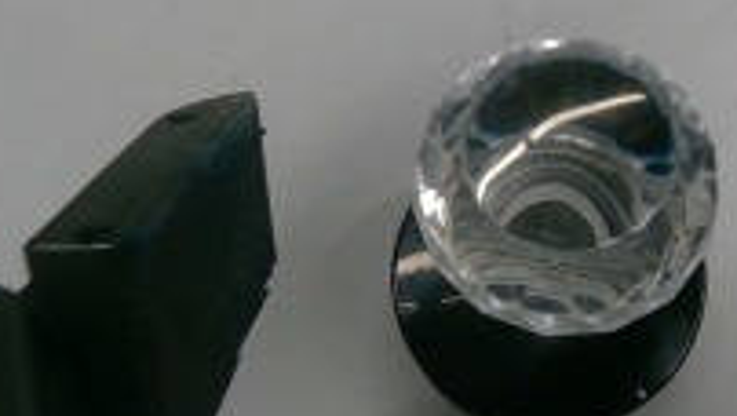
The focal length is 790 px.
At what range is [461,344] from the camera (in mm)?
135

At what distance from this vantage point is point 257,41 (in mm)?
176

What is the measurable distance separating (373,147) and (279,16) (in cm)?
3.8

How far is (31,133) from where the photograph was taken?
0.583 ft

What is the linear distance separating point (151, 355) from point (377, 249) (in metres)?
0.080

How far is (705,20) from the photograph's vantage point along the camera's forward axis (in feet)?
0.524

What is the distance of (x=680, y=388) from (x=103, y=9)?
0.477 feet

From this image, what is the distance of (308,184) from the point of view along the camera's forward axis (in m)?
0.164

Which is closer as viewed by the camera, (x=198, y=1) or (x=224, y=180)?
(x=224, y=180)

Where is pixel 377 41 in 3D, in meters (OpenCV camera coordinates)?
(0.003, -0.036, 0.171)

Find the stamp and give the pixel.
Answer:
(552, 239)

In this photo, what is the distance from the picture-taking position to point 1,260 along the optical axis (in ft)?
0.558

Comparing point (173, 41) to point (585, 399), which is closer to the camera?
point (585, 399)

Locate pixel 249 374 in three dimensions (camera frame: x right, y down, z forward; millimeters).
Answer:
(-21, 31, 154)

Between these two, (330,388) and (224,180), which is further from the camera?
(330,388)

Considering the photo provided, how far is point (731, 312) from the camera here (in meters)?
0.142

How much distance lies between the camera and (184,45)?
0.178 meters
